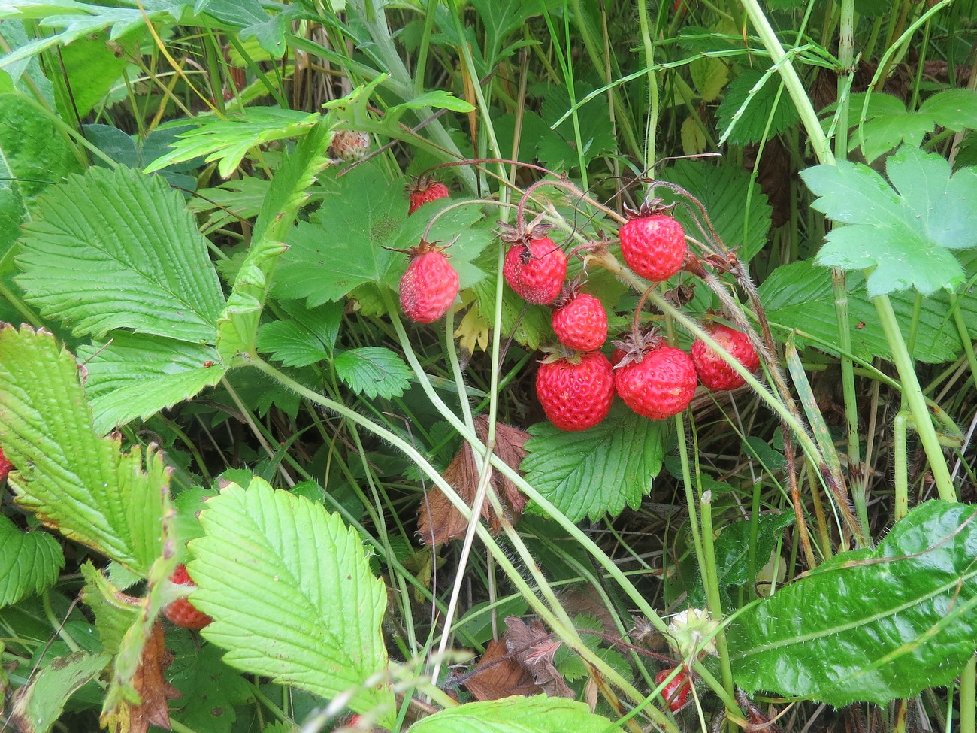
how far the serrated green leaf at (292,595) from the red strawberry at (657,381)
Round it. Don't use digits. seven centimetres
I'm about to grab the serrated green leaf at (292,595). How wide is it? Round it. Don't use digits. three centimetres
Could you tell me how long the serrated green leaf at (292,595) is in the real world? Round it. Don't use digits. four centimetres
